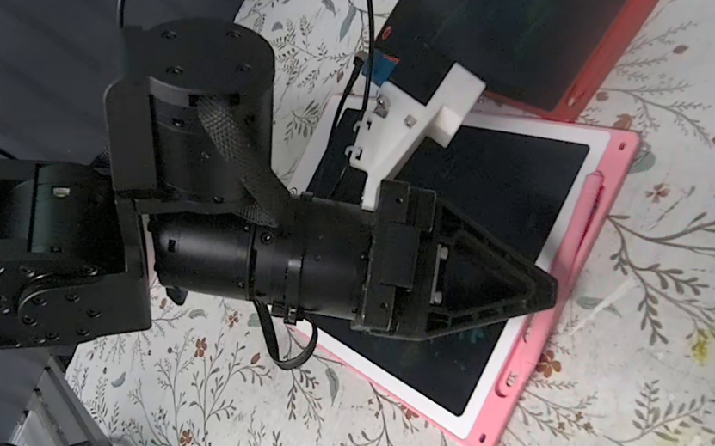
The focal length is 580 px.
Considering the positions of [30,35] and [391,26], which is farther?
[30,35]

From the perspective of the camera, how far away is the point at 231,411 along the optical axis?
456 millimetres

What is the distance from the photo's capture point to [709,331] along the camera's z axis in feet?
0.87

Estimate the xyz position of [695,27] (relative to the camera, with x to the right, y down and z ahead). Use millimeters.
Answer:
(187, -99, 337)

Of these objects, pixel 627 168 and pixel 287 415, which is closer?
pixel 627 168

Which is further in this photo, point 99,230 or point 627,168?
point 627,168

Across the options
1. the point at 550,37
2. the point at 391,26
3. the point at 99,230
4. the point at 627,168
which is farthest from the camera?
the point at 391,26

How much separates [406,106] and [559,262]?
11.8 cm

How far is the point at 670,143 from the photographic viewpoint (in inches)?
12.47

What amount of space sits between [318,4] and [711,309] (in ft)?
1.58

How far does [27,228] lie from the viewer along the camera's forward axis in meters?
0.24

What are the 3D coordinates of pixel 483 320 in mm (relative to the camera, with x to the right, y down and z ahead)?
(61, 46, 280)

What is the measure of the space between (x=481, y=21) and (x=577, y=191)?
16.8cm

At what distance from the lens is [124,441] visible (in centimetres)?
53.7

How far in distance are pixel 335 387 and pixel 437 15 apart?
0.29 metres

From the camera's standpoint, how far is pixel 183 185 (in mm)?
235

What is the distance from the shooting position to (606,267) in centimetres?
31.0

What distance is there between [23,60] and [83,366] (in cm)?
32.5

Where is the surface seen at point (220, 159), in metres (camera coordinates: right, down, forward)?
(-0.054, -0.022, 0.228)

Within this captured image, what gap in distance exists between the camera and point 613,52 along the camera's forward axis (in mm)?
365

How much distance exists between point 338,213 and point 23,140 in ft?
1.78

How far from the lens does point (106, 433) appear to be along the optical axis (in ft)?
1.86

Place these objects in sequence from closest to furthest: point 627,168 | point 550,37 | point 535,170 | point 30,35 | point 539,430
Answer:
point 539,430, point 627,168, point 535,170, point 550,37, point 30,35
